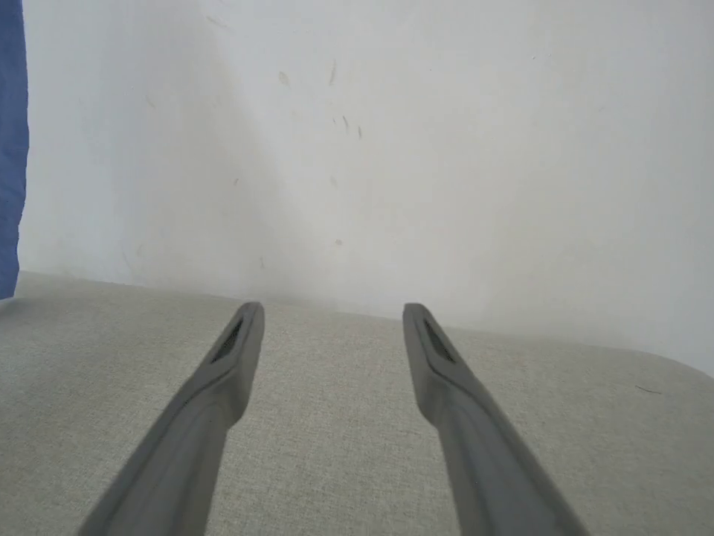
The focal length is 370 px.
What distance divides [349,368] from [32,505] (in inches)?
9.25

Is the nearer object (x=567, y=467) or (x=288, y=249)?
(x=567, y=467)

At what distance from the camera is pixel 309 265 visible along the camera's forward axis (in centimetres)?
56.1

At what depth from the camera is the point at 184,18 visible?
1.439ft

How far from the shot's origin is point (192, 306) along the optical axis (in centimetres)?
43.0

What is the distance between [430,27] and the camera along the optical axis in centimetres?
40.2

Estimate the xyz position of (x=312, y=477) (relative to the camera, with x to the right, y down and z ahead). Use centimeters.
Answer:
(-2.8, 13.2, 22.8)

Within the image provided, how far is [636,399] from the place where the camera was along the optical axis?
0.335 metres

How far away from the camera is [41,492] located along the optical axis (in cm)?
20.3

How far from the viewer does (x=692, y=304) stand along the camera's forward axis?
0.486m

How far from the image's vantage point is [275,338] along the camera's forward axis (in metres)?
0.369

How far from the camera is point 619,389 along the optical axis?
0.346 meters

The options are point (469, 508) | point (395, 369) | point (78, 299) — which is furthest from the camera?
point (78, 299)

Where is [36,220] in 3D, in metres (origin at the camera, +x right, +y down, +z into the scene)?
(-0.595, -0.088, 0.630)

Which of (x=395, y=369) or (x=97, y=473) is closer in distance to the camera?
(x=97, y=473)

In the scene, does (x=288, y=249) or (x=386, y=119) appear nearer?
(x=386, y=119)

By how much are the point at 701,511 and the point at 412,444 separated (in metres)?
0.189

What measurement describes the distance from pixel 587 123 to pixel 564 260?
169mm

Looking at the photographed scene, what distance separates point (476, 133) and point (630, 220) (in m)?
0.215

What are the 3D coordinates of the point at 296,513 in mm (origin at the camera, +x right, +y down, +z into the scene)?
(-35, 142, 207)

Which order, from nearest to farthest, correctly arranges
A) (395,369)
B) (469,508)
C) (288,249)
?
(469,508) → (395,369) → (288,249)

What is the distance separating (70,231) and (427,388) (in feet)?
2.519

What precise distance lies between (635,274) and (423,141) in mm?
321
